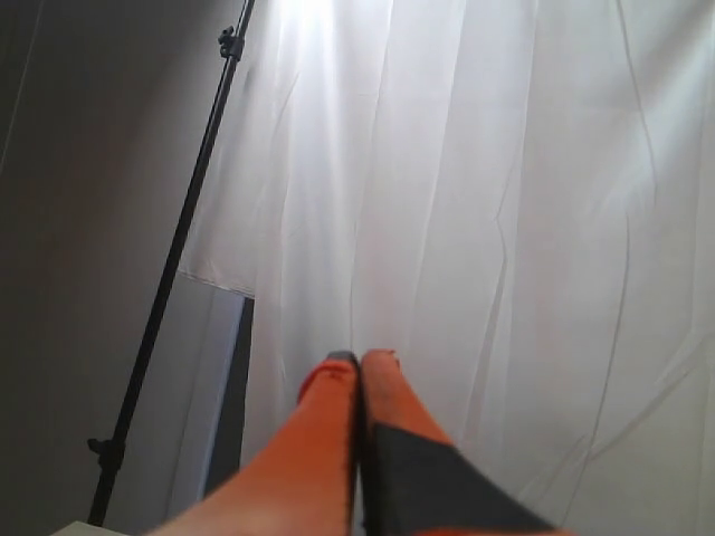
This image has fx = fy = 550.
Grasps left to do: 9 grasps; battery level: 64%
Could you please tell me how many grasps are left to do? There are 9 grasps left to do.
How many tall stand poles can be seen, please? There is one tall stand pole.
Tell me how far into the scene point (374, 252) sits, measured from the camera. Use m. 0.850
Please tell me the depth of the dark stand pole at (184, 222) as seen from the camera. Use m. 0.866
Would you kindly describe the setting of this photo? Indoors, in front of a hanging curtain.
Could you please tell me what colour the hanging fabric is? The hanging fabric is white.
